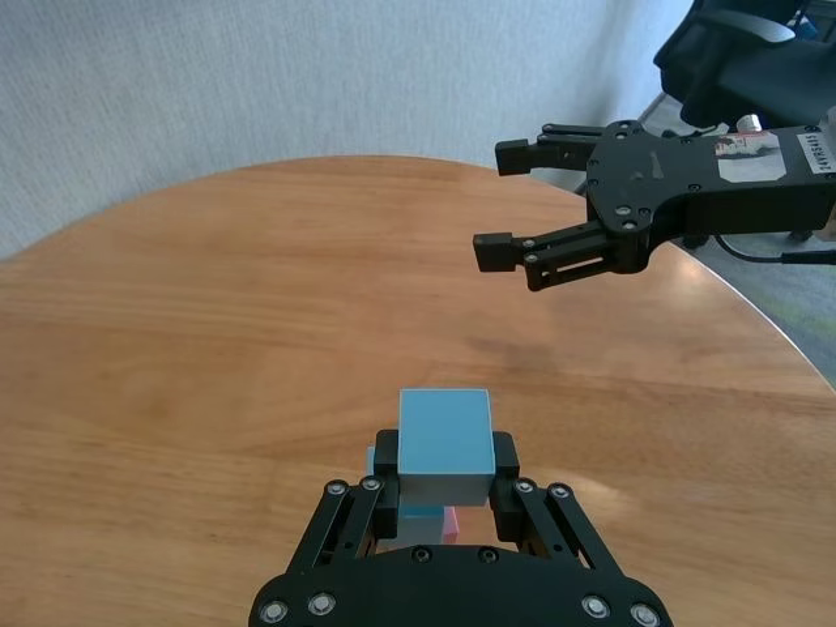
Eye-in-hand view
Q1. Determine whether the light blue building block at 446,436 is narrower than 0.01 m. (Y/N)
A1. N

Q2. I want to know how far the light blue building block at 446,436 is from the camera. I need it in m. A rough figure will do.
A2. 0.16

